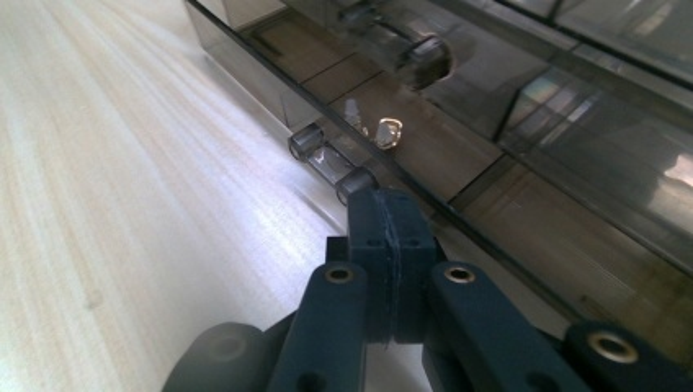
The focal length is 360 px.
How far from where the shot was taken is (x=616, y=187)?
7.3 cm

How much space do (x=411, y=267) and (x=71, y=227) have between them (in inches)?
4.81

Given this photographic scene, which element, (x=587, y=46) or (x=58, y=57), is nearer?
(x=587, y=46)

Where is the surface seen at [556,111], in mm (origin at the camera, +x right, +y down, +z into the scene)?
(45, -18, 74)

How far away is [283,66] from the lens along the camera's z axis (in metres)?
0.165

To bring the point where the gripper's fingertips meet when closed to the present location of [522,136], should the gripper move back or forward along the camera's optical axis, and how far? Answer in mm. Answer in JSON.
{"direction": "back", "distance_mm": 28}

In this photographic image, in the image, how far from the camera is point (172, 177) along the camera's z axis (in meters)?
0.135

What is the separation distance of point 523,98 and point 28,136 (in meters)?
0.189

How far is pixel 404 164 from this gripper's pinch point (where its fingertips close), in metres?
0.034

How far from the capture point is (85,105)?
0.160 meters

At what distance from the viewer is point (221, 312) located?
107 millimetres

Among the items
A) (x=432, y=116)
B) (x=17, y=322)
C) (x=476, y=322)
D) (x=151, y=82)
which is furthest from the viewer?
(x=151, y=82)

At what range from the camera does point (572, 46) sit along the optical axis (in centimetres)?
6.4

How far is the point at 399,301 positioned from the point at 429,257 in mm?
11

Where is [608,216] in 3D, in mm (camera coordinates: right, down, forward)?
(59, 4, 79)

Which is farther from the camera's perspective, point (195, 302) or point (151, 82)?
point (151, 82)

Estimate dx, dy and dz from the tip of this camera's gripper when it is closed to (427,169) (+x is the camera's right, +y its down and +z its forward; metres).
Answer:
(0.022, -0.019, 0.020)

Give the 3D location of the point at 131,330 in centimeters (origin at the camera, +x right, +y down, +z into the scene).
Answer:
(-6.4, 4.0, 10.5)

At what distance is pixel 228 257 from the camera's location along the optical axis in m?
0.117

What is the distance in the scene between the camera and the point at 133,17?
198mm

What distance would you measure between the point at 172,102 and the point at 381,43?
108 mm

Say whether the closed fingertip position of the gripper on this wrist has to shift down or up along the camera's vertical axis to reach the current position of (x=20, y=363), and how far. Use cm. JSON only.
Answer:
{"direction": "down", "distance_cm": 3.9}

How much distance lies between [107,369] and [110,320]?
1.4 centimetres

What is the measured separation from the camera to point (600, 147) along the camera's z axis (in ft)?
0.234

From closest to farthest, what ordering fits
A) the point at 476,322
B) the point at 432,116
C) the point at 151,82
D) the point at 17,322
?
the point at 476,322 → the point at 17,322 → the point at 432,116 → the point at 151,82

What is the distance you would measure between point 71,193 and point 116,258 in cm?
3.8

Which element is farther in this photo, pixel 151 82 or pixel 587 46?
pixel 151 82
